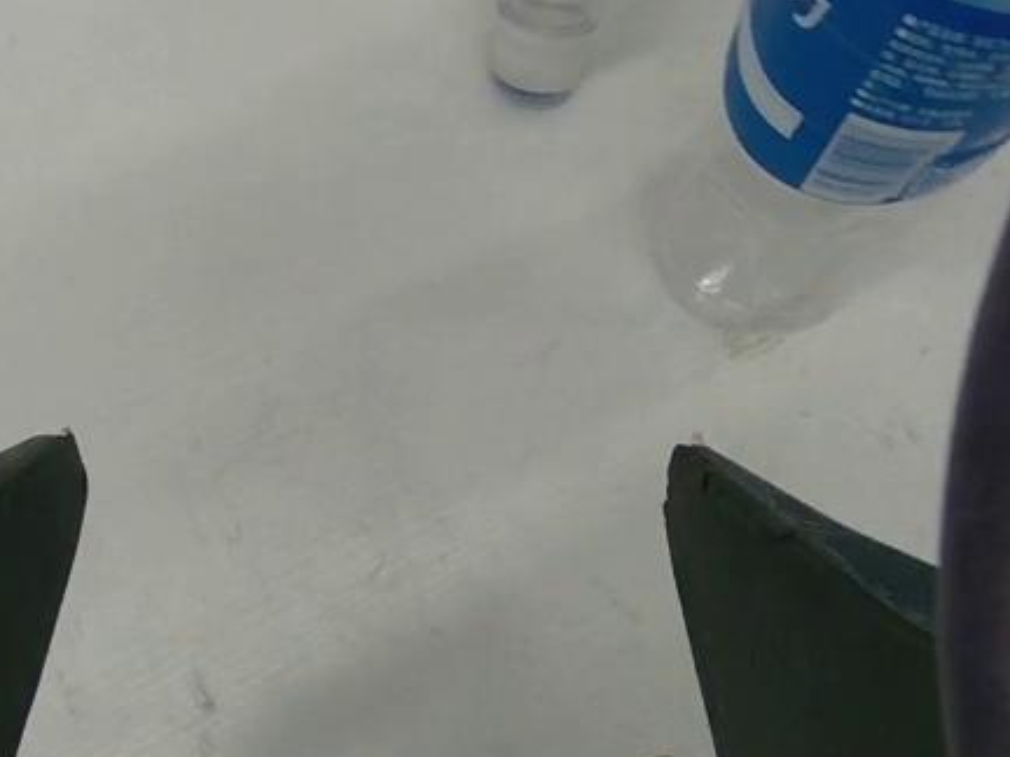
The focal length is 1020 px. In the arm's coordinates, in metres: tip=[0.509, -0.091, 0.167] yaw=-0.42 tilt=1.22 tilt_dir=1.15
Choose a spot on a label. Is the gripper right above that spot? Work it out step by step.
Label: at (889, 80)
Where the gripper would land: (385, 576)
Gap right in the image: about 0.092 m
Gap up in the image: about 0.073 m
Image right, in the arm's axes = (cos(yaw), sin(yaw)) = (cos(-0.42), sin(-0.42)) = (0.913, -0.408)
Image up, in the arm's axes = (-sin(yaw), cos(yaw)) = (0.408, 0.913)
Move = gap right * image right + gap up * image up = 0.092 * (0.913, -0.408) + 0.073 * (0.408, 0.913) = (0.114, 0.029) m
Goal = tip + move = (0.509, -0.091) + (0.114, 0.029) = (0.623, -0.062) m
Distance to move = sqrt(0.114^2 + 0.029^2) = 0.118 m
Lined up (within 0.02 m)? 0.118 >= 0.02, so no
